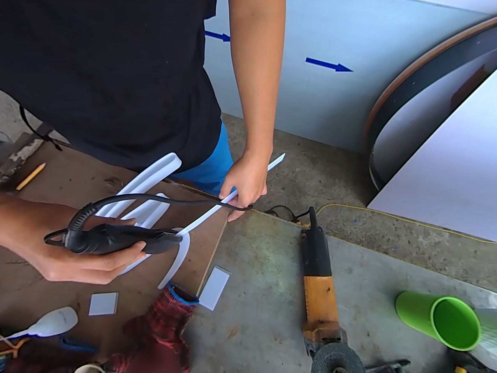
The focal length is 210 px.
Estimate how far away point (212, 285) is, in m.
0.46
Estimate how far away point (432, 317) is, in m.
0.36
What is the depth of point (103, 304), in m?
0.43
